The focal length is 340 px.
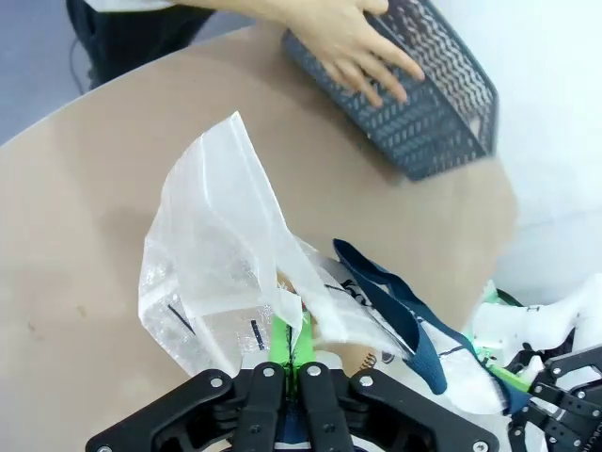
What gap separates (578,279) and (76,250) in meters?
1.593

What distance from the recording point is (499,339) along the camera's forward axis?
0.688m

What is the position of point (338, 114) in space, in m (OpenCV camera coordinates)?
(0.065, -0.173, 0.476)

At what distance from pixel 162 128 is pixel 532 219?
1344mm

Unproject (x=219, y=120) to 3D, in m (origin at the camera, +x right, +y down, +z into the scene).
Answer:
(-0.087, -0.133, 0.382)

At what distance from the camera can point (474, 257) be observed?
0.591 meters

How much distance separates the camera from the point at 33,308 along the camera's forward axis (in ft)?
0.827

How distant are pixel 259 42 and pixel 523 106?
1.018 meters

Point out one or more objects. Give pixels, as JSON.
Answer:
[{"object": "bag", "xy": [220, 253]}]

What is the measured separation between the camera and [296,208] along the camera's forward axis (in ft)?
1.363

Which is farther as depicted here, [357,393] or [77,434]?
[77,434]

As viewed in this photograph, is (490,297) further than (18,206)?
Yes

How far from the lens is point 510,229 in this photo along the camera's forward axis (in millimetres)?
696

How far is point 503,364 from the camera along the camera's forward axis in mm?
700

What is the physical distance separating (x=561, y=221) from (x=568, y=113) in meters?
0.425

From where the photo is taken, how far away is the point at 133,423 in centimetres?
7.5

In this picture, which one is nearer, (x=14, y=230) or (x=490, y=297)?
(x=14, y=230)

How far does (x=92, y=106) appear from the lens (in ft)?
1.011
